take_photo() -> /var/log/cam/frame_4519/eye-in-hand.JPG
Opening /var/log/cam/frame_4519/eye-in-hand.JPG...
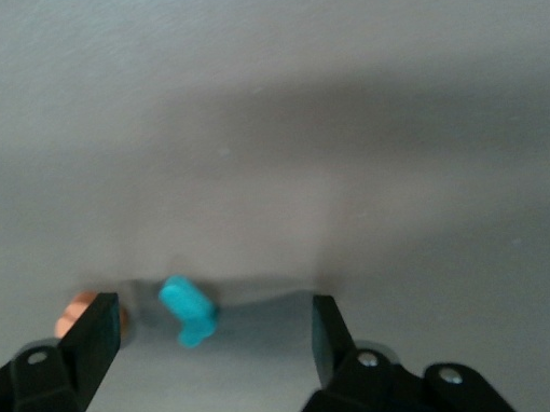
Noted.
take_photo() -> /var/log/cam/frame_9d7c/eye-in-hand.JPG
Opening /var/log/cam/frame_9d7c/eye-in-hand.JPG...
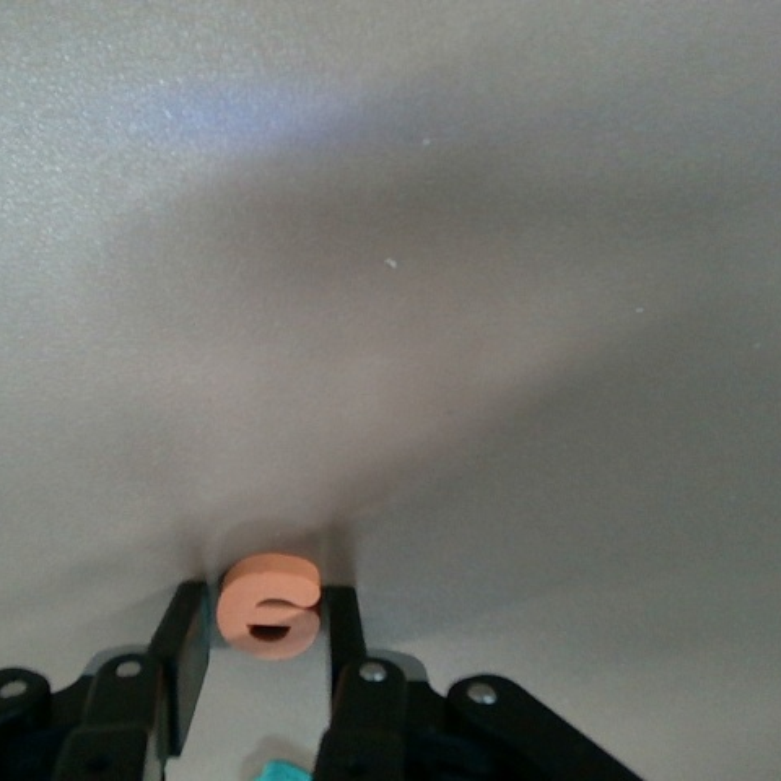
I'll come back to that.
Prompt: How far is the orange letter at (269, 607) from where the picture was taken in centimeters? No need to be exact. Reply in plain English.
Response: Approximately 15 cm.

